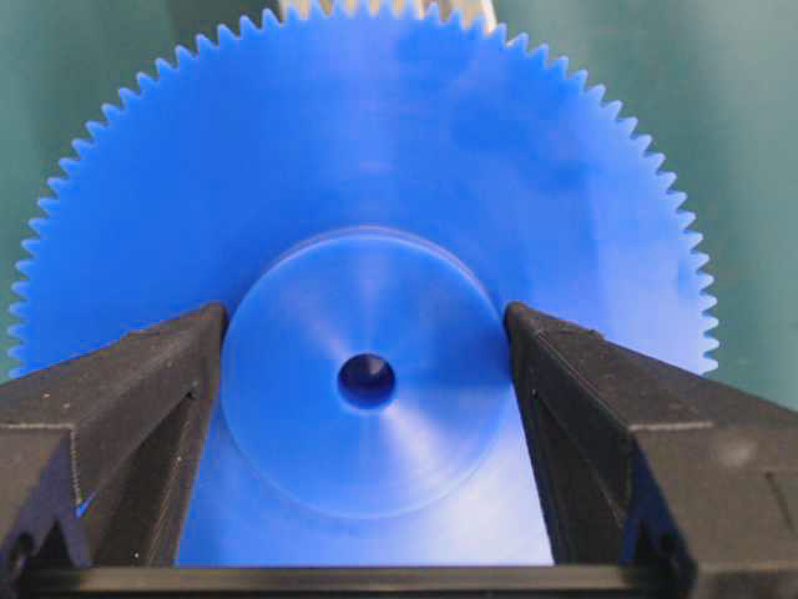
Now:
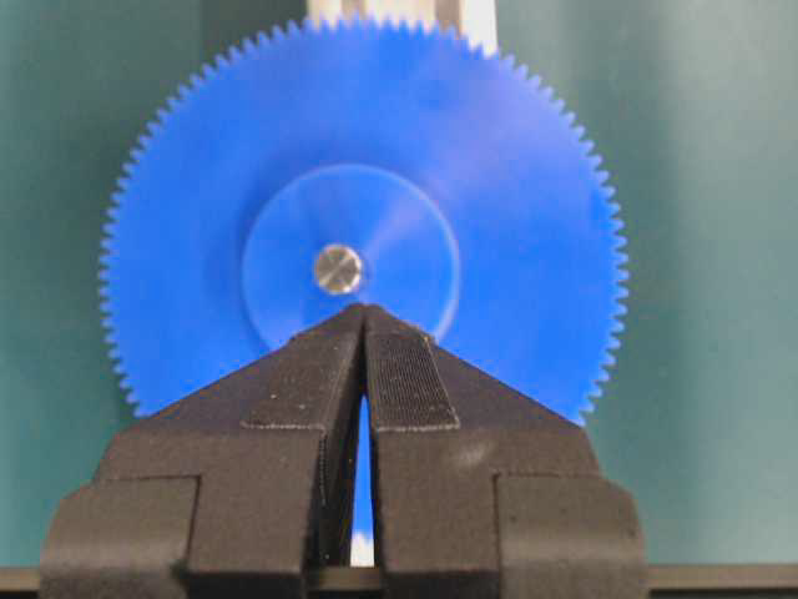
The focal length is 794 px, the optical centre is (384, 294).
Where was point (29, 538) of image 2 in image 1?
out of view
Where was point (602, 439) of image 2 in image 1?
hidden
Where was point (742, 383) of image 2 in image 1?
out of view
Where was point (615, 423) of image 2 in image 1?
hidden
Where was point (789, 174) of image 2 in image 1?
out of view
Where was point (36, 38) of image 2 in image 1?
out of view
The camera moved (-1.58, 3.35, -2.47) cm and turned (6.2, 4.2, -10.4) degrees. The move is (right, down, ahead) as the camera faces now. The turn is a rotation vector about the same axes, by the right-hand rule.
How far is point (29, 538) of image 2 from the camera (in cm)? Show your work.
Match in image 1: out of view, so can't triangulate
Depth by eye ~ 30.0 cm
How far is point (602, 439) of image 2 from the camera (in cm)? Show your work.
Match in image 1: hidden, so can't triangulate
Depth by eye ~ 27.7 cm
